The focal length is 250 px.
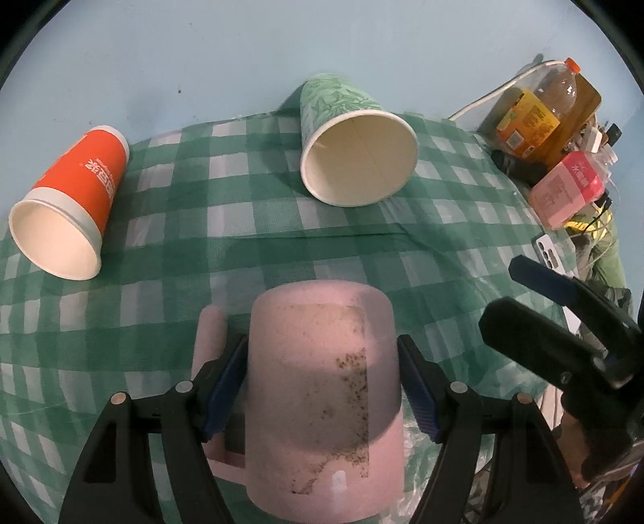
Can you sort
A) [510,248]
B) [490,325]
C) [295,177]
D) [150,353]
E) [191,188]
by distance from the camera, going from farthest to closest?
[510,248], [295,177], [191,188], [150,353], [490,325]

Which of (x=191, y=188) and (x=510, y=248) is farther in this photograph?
(x=510, y=248)

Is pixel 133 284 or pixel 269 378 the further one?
pixel 133 284

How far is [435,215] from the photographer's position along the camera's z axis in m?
0.217

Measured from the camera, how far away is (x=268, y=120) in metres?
0.225

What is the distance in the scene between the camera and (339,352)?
0.277 ft

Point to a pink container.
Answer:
(568, 190)

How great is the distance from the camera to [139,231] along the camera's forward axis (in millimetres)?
151

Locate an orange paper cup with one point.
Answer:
(73, 206)

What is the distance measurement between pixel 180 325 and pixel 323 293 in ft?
0.332

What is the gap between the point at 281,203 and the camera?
0.608 ft

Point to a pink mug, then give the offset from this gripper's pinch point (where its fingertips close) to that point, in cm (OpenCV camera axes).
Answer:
[322,387], offset (0.1, 0.5, -5.1)

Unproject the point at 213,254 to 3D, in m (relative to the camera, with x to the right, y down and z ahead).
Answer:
(-0.073, -0.012, 0.158)

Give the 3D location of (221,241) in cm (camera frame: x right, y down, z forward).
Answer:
(-6.9, -2.1, 16.3)

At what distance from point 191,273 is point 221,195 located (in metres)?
0.068

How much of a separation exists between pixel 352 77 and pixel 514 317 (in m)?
0.280

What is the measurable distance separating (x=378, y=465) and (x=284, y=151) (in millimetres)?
238

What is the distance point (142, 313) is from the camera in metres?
0.130

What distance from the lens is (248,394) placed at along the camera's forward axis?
0.295 feet

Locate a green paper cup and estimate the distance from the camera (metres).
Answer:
(354, 137), 0.193 metres

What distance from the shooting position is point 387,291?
174mm
